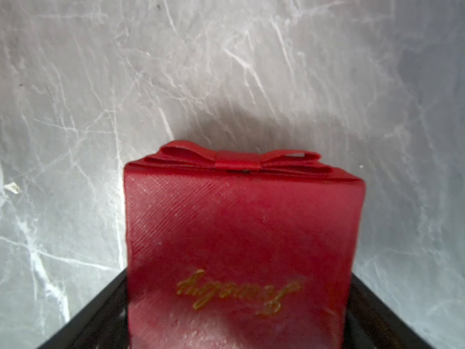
> Q: Based on the wrist camera image, which vertical direction must the end effector shift to point directly at the red gift box at (243, 225)?
Up
> If the jaws kept going straight ahead, would they pass within 3 cm of the bow at (204, 157)? Answer yes or no.
No
> Compute the depth of the red gift box at (243, 225) in camera coordinates. Use centimeters.
7.3 cm
> If I wanted my jaws lined up with the red gift box at (243, 225), how far would I slide sideways (centimeters)?
Right by 0.2 cm
